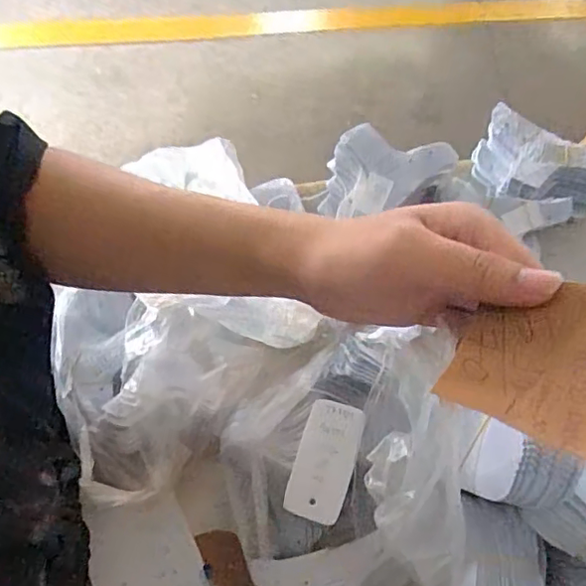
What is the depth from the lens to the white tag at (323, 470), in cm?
51.6
